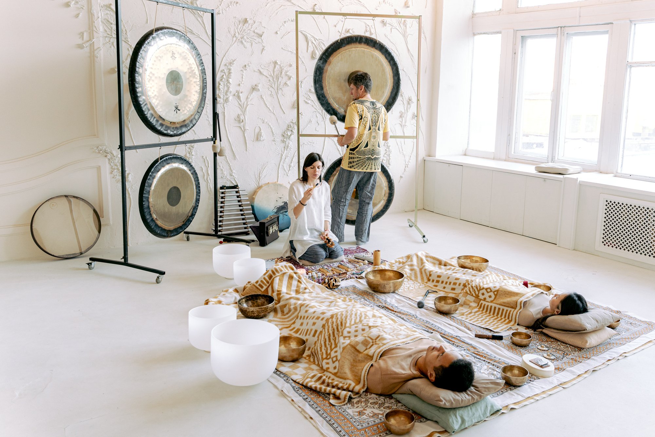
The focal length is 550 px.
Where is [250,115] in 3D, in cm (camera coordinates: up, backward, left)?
(92, -488, 68)

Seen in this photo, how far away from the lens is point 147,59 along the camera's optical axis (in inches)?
140

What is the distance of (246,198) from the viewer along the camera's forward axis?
4977 millimetres

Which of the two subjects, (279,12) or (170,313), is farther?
(279,12)

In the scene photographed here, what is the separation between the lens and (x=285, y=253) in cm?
410

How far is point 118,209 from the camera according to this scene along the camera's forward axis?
14.4 ft

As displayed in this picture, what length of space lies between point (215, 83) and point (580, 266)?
320cm

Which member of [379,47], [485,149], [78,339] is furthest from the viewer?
[485,149]

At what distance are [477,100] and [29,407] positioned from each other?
16.6ft

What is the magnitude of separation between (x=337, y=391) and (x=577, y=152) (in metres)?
3.77

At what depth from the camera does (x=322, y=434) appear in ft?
6.59

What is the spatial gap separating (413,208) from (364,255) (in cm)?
198

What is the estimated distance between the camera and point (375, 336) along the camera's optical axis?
2.31 metres

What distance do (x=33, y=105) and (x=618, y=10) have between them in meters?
4.56

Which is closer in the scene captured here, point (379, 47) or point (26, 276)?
point (26, 276)

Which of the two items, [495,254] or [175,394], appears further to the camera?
[495,254]

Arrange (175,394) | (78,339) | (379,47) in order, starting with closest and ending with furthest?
1. (175,394)
2. (78,339)
3. (379,47)

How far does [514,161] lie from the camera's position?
5.50 m

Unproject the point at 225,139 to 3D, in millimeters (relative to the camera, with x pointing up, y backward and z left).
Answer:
(698, -4812, 894)

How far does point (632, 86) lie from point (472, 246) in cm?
183

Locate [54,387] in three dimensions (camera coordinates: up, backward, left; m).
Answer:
(-0.71, -2.32, 1.15)

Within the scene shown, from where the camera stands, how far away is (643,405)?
2.24 metres

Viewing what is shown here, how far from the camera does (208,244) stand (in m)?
4.54
